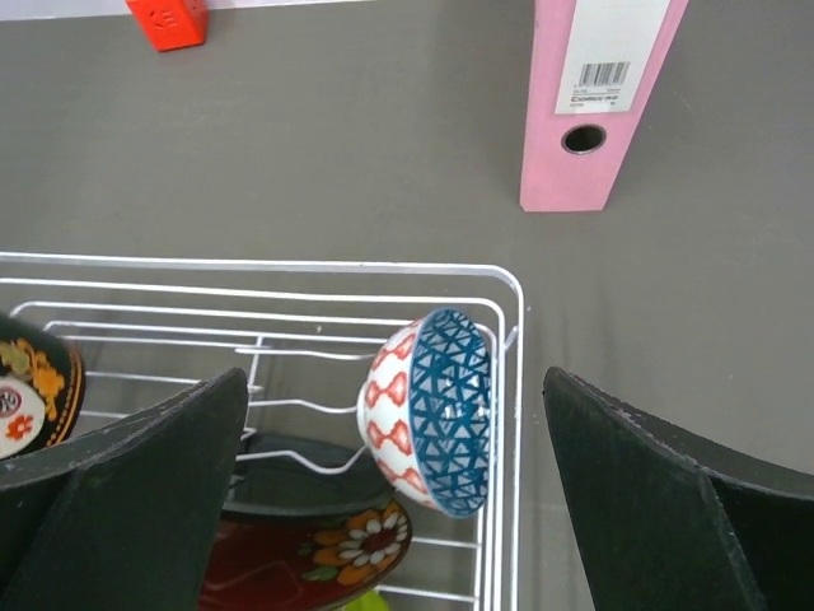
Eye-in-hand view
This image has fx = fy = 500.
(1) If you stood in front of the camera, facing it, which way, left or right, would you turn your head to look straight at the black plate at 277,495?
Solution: right
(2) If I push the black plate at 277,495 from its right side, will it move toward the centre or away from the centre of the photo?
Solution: away from the centre
